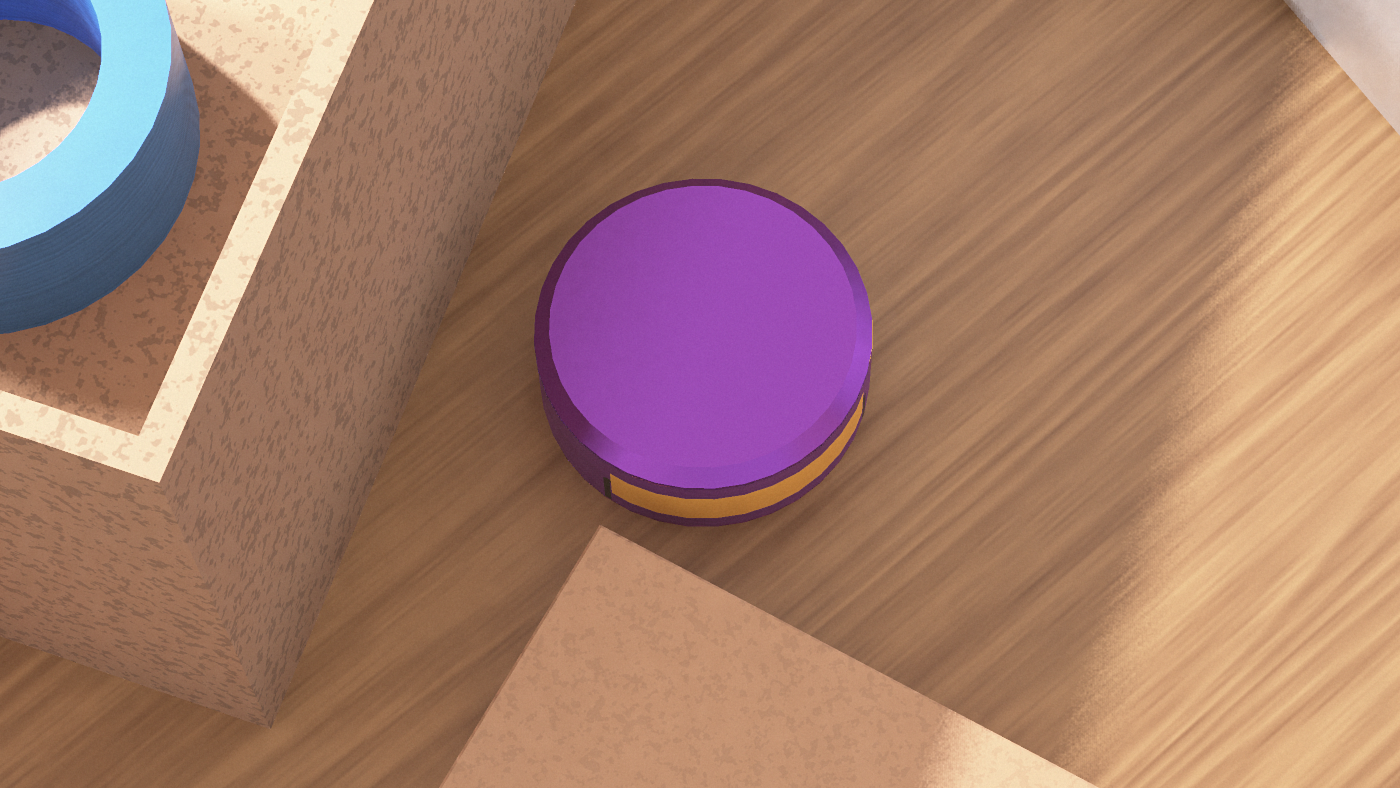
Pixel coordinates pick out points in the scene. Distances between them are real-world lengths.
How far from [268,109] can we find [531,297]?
9.0 centimetres

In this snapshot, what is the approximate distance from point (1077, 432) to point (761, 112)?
12.3cm

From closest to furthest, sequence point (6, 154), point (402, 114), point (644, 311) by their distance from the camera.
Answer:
point (402, 114), point (644, 311), point (6, 154)

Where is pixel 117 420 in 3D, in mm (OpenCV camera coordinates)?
(-150, 7, 874)

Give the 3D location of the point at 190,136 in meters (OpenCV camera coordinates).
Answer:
(-0.134, -0.068, 0.892)

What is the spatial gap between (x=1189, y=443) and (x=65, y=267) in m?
0.291

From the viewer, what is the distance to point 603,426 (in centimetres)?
83.7

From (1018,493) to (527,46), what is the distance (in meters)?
0.172

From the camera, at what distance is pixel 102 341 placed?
0.883 m

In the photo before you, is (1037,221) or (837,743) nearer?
(837,743)

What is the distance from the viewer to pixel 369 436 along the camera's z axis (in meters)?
0.850

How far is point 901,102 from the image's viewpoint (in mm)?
910

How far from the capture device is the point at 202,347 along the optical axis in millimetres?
699

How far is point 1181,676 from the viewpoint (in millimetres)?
846

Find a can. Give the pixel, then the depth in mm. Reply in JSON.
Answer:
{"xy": [704, 351], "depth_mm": 844}

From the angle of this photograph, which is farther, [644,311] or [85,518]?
[644,311]

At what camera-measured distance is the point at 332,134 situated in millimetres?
732

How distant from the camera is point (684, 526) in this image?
0.864 metres
